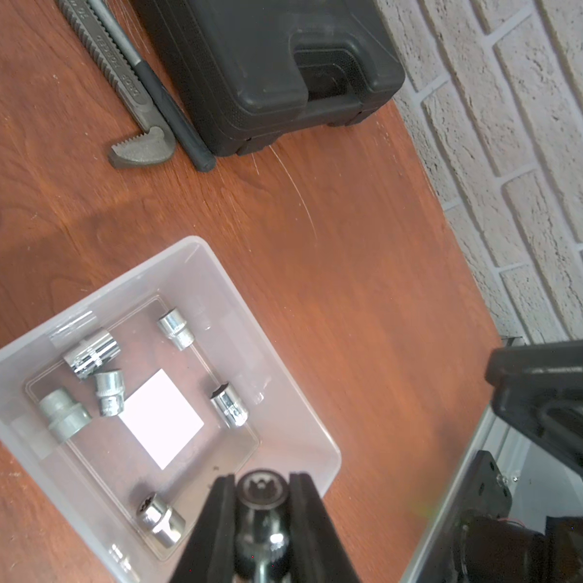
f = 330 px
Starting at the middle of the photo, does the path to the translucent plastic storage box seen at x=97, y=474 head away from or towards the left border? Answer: Towards
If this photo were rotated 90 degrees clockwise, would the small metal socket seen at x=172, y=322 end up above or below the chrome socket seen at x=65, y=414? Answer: Below
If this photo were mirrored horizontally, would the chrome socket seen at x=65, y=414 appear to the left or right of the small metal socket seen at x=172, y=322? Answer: Right
